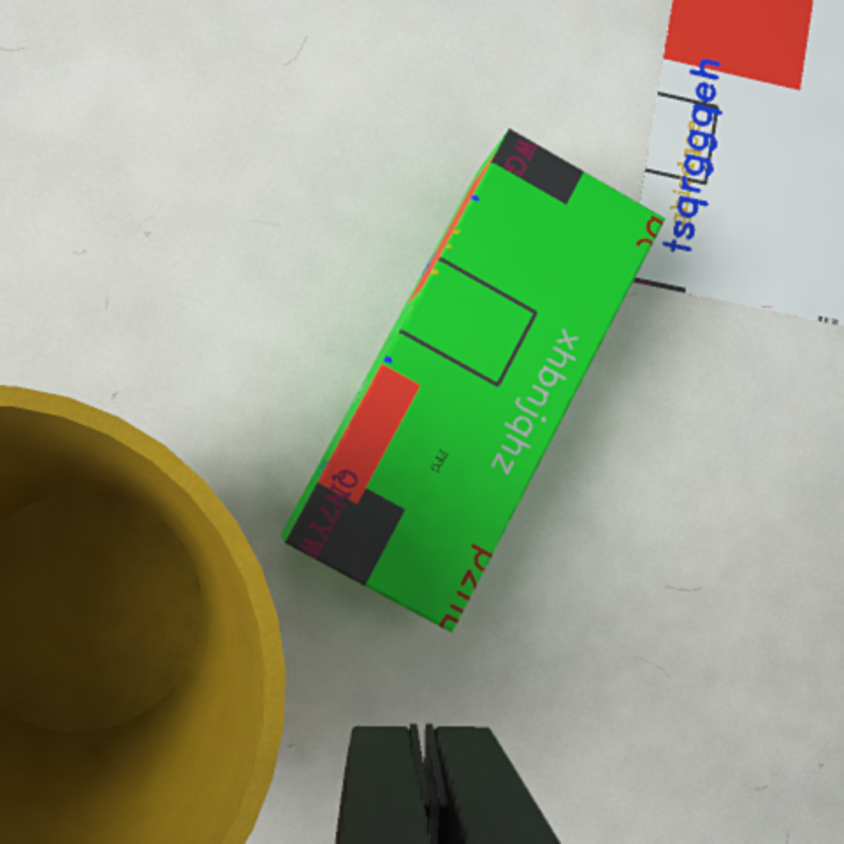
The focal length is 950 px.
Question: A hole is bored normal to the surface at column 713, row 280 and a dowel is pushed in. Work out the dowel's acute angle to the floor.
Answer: 90 deg.

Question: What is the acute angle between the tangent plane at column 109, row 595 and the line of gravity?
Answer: 90 deg.

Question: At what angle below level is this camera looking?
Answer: 79 deg.

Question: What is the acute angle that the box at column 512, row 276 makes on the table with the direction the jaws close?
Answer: 62 deg.

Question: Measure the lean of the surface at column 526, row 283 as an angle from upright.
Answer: 90 deg.

